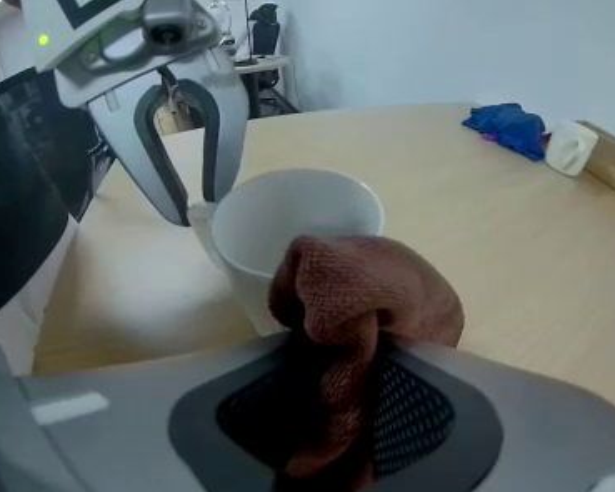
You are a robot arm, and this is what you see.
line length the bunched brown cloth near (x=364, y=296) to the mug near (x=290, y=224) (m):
0.089
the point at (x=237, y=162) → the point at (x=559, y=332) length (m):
0.307
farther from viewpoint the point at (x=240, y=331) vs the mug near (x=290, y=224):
point at (x=240, y=331)
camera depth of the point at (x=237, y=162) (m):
0.168
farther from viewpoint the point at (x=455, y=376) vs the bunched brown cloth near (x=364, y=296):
bunched brown cloth near (x=364, y=296)
